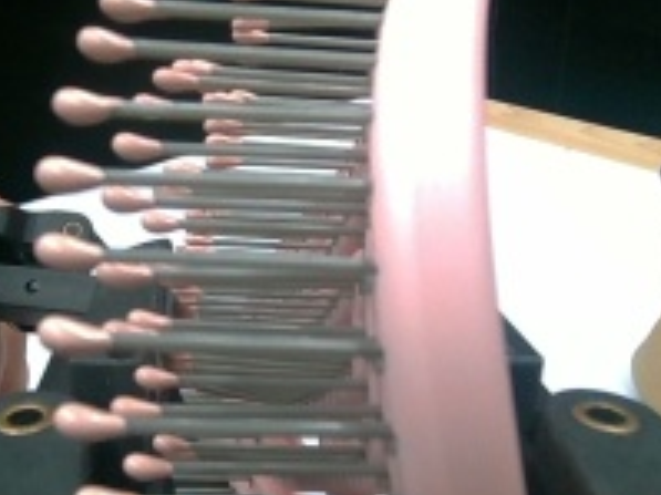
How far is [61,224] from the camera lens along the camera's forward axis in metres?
0.172

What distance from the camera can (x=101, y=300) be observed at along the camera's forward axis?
16.2 cm

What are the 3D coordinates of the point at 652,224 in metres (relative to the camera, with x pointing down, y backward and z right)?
(-0.013, -0.425, 0.172)

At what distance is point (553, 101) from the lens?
1.637m

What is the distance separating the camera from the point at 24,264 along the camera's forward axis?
0.166 meters

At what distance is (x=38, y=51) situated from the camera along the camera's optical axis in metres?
1.035

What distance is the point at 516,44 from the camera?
5.004ft

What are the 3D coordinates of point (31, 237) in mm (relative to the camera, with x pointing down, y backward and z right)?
(-2, -165, -72)

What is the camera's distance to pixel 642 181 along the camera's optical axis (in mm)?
475

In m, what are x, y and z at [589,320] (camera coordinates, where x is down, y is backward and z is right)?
(0.033, -0.344, 0.113)

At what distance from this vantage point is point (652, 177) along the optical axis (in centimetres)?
47.7

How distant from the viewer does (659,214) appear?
0.435 m

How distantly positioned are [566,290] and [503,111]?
12.71 inches
